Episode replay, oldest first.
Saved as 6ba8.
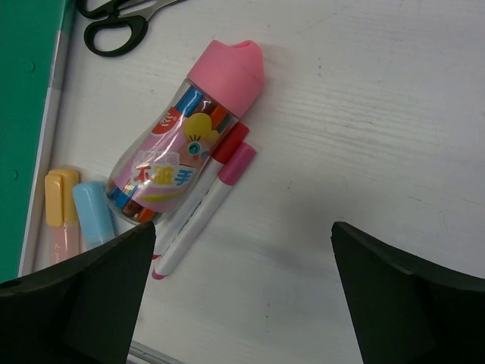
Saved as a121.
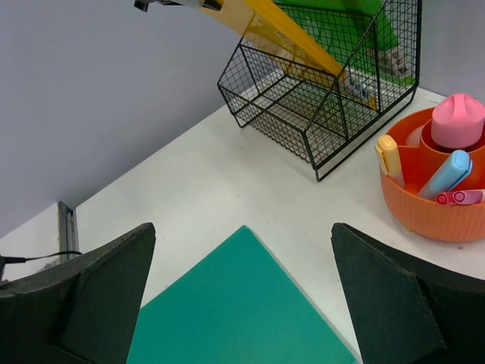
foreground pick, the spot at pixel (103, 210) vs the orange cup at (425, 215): orange cup at (425, 215)
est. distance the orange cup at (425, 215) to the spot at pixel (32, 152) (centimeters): 73.9
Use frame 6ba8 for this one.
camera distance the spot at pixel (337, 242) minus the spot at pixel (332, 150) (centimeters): -5.3
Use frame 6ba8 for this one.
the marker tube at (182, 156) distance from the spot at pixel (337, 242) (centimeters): 9.9
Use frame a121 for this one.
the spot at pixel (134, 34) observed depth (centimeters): 60.8
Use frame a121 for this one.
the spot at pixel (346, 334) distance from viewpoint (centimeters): 33.0
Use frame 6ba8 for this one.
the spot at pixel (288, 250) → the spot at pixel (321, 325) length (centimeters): 5.6
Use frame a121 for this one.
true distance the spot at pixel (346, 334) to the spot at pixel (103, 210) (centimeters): 54.5
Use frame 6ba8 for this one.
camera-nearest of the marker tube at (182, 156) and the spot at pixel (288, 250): marker tube at (182, 156)
